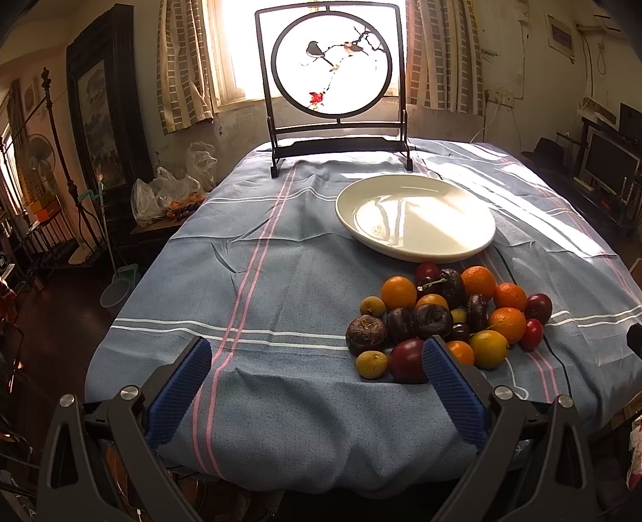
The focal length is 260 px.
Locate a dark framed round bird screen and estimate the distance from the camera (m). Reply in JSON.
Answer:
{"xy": [331, 84], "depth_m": 0.531}

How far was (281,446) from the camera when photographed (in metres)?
0.16

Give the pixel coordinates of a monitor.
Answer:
[608, 164]

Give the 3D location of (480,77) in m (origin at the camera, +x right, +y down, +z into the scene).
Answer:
(0.770, -0.886, 0.820)

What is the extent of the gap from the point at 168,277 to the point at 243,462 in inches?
10.89

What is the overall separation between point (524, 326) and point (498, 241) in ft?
0.66

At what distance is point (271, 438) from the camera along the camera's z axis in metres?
0.16

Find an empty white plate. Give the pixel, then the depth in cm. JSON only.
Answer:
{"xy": [415, 215], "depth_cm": 40.2}

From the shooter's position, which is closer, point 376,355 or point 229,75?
point 376,355

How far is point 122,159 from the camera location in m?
1.12

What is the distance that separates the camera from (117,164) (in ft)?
3.76

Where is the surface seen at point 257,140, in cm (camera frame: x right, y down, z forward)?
(-34.5, -66.4, 128.3)

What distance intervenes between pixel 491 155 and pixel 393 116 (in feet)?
2.13

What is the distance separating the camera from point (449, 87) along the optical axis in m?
0.90

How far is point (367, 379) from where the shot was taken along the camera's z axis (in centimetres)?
20.6

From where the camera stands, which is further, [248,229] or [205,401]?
[248,229]

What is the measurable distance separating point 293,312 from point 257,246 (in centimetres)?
14.5

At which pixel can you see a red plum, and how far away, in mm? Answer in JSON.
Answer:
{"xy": [407, 361], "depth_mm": 186}

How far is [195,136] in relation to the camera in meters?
1.24

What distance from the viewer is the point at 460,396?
71 millimetres

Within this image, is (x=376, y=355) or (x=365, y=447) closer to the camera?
(x=365, y=447)
